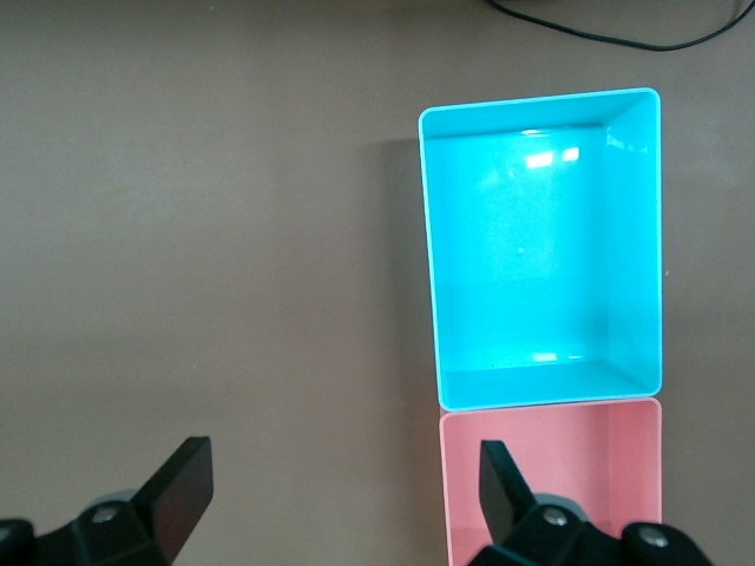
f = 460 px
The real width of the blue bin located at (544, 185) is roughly 25 cm.
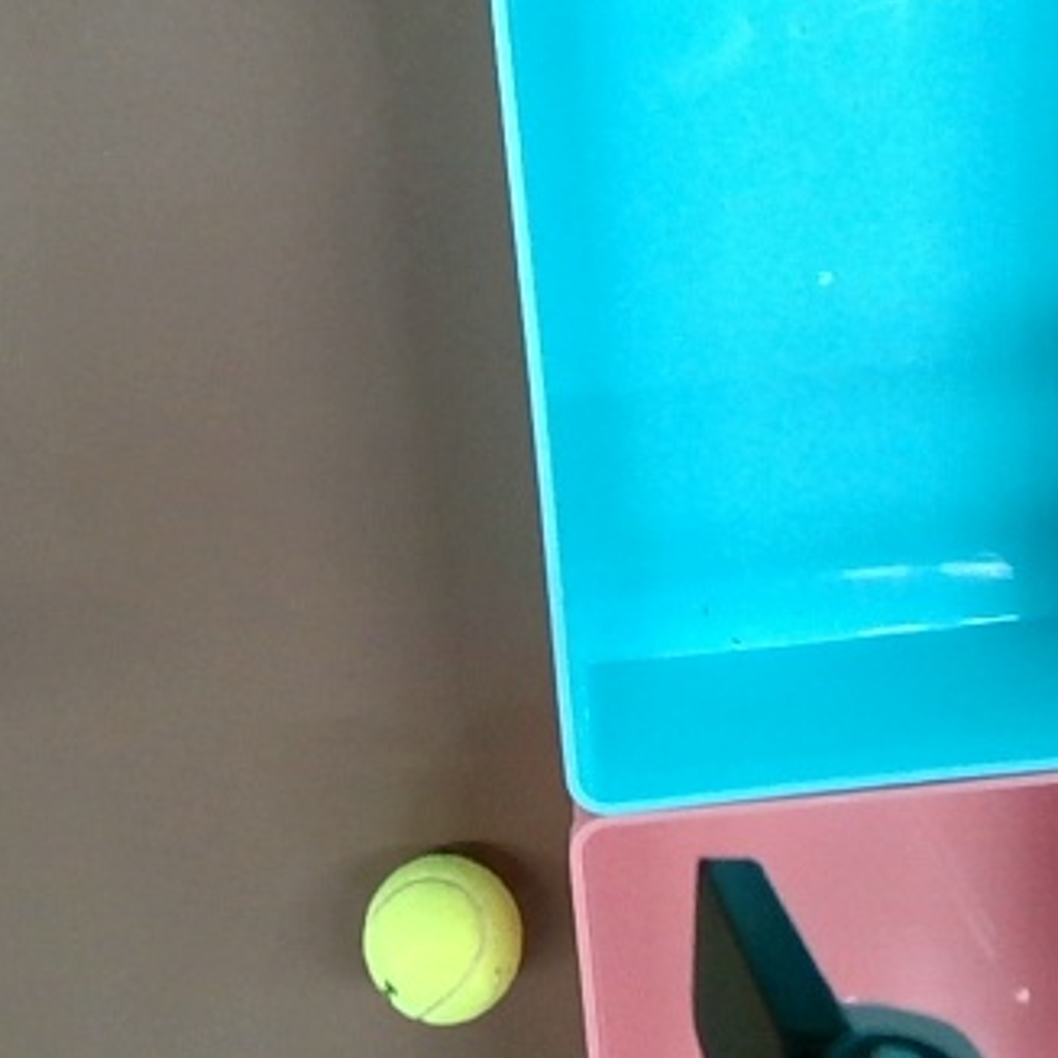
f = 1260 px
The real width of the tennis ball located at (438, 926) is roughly 6 cm.
